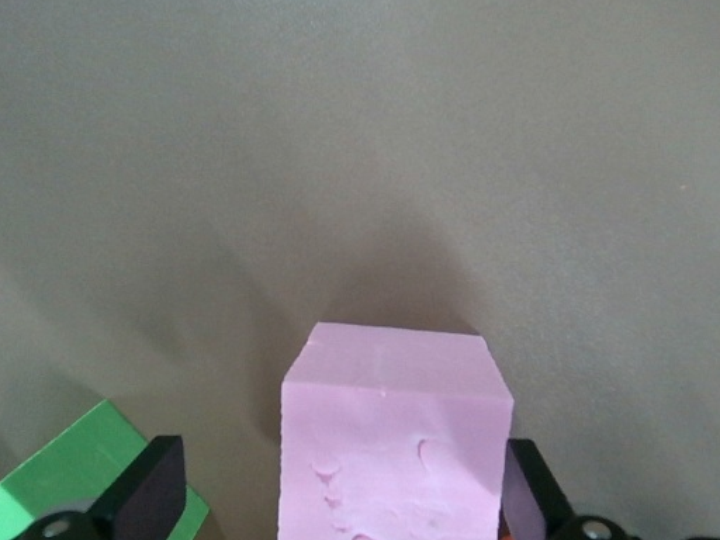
How far away from the viewer does the spot at (69, 407) sit?
Options: 0.783 meters | 0.414 meters | 0.219 meters | 0.116 meters

0.219 meters

Depth of the spot at (660, 484) from the viewer?
Options: 0.125 meters | 0.559 meters | 0.206 meters | 0.339 meters

0.206 meters

Report the depth value at the spot at (65, 329).
Options: 0.100 meters | 0.213 meters

0.213 meters

Can you see whether the spot at (108, 10) or the spot at (332, 533) is farther from the camera?
Options: the spot at (332, 533) | the spot at (108, 10)

the spot at (108, 10)

What's the camera depth reading for the spot at (505, 55)?
Options: 0.091 meters | 0.183 meters

0.183 meters

